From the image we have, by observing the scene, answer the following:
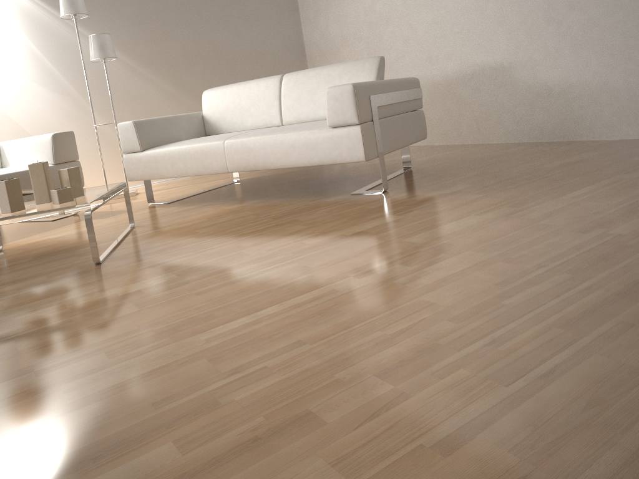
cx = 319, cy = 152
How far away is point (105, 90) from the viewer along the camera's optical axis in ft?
16.1

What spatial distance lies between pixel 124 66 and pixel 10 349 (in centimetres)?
396

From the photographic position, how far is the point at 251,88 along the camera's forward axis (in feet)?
12.4

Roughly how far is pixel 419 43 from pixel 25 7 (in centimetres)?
332

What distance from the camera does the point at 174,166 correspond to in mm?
3346

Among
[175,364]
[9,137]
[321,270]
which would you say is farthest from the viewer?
[9,137]

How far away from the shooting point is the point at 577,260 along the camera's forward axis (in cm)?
142

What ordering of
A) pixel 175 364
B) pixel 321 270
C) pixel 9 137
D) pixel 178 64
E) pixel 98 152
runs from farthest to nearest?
1. pixel 178 64
2. pixel 98 152
3. pixel 9 137
4. pixel 321 270
5. pixel 175 364

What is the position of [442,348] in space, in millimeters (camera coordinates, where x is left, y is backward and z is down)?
(-237, -1057, 380)

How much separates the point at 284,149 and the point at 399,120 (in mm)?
669

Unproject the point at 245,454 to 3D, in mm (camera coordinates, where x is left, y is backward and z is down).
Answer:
(111, -821, 454)

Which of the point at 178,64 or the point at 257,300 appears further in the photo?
the point at 178,64

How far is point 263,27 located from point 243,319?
478cm

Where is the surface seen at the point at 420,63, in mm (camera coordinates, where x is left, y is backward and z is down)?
(-865, -4689, -757)

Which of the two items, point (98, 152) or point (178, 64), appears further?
point (178, 64)

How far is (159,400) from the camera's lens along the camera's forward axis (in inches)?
40.4

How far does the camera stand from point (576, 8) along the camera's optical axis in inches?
137

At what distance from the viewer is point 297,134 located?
286 cm

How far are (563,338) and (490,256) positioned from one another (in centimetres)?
54

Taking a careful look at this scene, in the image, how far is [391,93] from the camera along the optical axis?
2.99 metres

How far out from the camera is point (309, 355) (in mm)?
1114

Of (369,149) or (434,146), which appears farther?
(434,146)

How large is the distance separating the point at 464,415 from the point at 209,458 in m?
0.39
